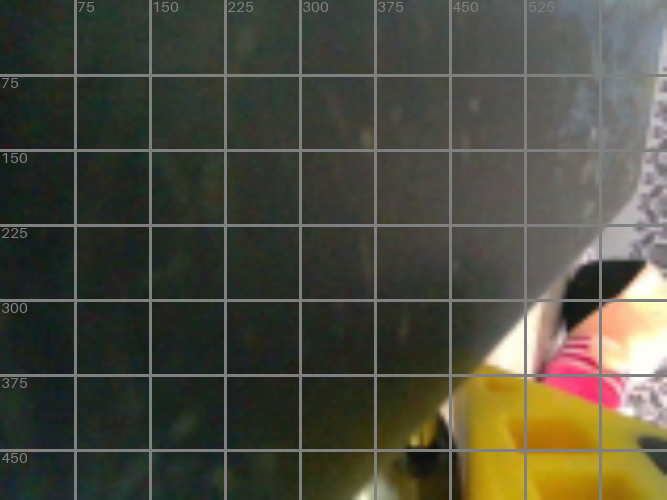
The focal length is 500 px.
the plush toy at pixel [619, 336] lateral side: Right
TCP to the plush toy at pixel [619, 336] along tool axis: 25 cm
